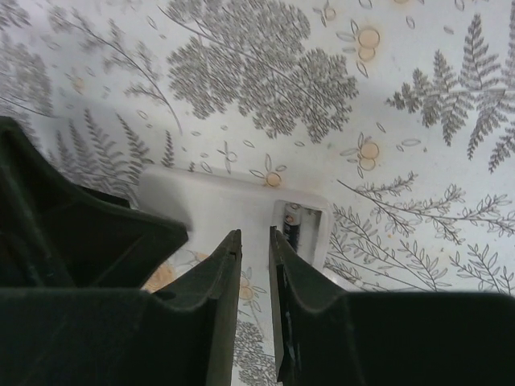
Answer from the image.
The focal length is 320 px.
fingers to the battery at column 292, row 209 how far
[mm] 60 mm
